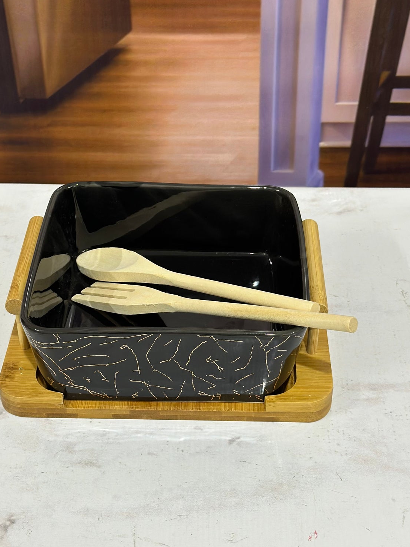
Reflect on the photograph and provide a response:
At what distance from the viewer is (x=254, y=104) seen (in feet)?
4.43

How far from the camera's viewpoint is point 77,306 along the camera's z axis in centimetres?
71

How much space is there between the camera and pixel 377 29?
127 centimetres

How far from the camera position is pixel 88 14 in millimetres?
1238

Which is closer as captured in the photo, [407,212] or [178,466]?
[178,466]

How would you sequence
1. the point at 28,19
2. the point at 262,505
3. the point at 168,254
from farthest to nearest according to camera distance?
the point at 28,19, the point at 168,254, the point at 262,505

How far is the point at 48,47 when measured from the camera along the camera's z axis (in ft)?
4.15

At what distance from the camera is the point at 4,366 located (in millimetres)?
648

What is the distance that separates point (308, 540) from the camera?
1.71 feet

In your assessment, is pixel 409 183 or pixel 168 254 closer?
pixel 168 254

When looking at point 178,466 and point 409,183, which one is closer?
point 178,466

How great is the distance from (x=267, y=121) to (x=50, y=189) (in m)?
0.56

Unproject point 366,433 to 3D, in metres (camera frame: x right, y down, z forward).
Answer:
(0.15, 0.15, 0.61)

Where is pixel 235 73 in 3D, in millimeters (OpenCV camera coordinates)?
(61, -397, 1304)

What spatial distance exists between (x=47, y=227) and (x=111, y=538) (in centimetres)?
32

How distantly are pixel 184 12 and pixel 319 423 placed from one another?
35.2 inches

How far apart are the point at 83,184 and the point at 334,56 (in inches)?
29.4

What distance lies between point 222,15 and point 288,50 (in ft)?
0.49

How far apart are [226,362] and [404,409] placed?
0.62 ft

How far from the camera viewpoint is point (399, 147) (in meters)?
1.42

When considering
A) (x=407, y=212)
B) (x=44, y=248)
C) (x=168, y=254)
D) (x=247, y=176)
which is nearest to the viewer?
(x=44, y=248)

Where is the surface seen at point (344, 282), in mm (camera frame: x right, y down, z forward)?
(167, 11, 793)

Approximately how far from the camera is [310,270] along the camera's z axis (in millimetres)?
696
